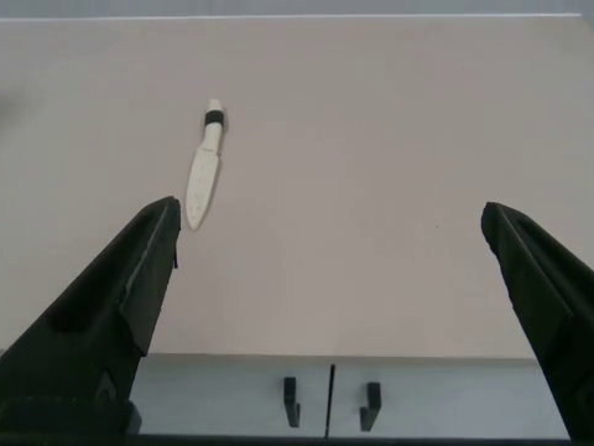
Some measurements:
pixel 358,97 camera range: 54.3 cm
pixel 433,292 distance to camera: 35.0 cm
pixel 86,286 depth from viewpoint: 8.5 cm
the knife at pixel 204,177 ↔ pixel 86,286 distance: 36.5 cm
